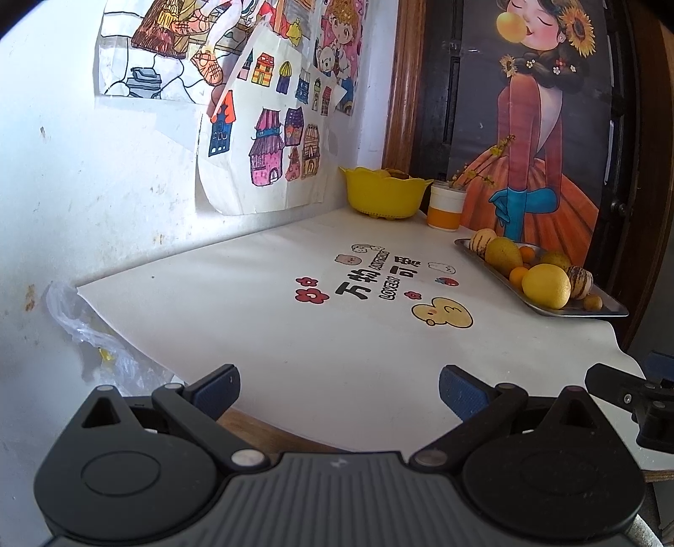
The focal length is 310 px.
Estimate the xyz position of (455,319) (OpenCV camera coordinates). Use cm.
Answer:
(10.5, 2.5, 27.1)

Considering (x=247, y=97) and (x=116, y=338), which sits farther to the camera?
(x=247, y=97)

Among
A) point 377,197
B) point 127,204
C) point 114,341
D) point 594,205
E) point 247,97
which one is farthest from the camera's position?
point 594,205

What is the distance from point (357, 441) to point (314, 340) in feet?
0.291

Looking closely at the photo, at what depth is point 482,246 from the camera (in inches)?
17.96

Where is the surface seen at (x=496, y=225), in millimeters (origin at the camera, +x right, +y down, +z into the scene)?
(522, -220, 933)

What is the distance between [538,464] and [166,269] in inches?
10.50

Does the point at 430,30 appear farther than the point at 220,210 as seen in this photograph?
Yes

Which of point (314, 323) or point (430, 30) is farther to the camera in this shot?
point (430, 30)

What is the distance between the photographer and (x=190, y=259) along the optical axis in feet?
0.879

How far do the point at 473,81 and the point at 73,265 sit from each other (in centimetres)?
108.9

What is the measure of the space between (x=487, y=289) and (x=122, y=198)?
15.75 inches

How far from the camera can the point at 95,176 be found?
0.582 feet

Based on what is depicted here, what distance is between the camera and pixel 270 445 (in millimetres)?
134

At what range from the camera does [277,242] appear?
1.293ft

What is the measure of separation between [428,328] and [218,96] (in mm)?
321

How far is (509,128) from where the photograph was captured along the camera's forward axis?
31.35 inches

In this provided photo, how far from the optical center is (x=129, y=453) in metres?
0.051

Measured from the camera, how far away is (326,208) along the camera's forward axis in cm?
65.2

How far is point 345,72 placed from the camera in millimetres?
555

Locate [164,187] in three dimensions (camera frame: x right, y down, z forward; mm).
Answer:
(-167, -100, 253)

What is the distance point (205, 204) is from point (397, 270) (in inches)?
9.30

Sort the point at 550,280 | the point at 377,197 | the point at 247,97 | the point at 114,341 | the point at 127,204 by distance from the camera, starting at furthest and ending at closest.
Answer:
the point at 377,197 → the point at 247,97 → the point at 550,280 → the point at 127,204 → the point at 114,341
